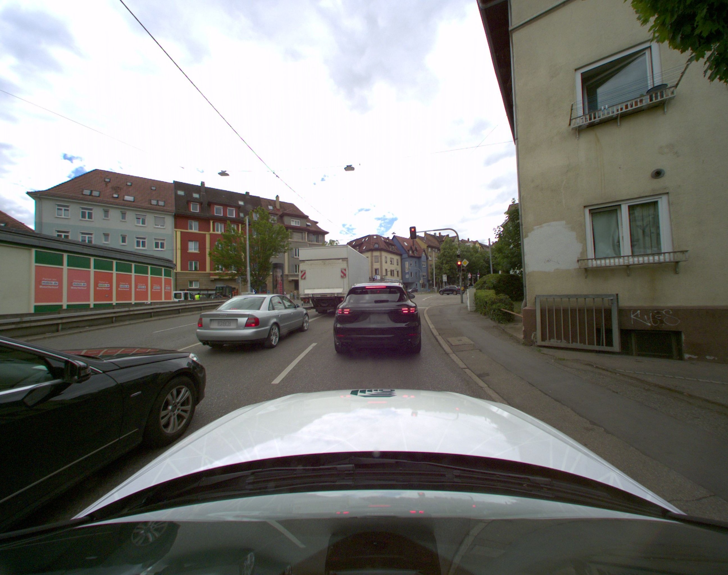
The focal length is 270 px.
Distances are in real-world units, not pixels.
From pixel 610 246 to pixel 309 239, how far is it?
5481 centimetres

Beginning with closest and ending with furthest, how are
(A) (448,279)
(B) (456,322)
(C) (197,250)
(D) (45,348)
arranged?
(D) (45,348), (B) (456,322), (C) (197,250), (A) (448,279)

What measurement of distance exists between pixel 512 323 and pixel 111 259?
62.4 feet

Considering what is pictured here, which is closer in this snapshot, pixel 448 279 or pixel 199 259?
pixel 199 259

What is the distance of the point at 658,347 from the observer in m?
5.16

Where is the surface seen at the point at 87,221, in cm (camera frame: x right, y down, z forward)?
(-3833, -861, 3709)

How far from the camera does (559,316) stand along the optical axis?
5879 millimetres

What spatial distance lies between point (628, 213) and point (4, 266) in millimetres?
19316

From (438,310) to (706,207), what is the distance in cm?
1015

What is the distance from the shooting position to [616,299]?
215 inches

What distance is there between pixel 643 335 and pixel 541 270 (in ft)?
6.96

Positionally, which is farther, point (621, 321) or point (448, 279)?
point (448, 279)

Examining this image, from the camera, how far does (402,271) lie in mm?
78726

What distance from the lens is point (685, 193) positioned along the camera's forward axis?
4.95 m

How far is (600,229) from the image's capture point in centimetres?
575

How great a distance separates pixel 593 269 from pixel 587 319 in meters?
1.03

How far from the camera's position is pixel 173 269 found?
20.3m

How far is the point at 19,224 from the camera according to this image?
4071cm

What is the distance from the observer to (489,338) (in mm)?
6907

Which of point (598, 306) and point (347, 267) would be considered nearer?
point (598, 306)

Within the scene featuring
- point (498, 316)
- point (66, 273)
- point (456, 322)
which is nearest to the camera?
point (498, 316)

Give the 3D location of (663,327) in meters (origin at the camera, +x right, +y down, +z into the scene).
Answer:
(5.40, 0.76, 5.00)

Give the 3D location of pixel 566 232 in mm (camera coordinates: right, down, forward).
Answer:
(4296, -1146, 5918)
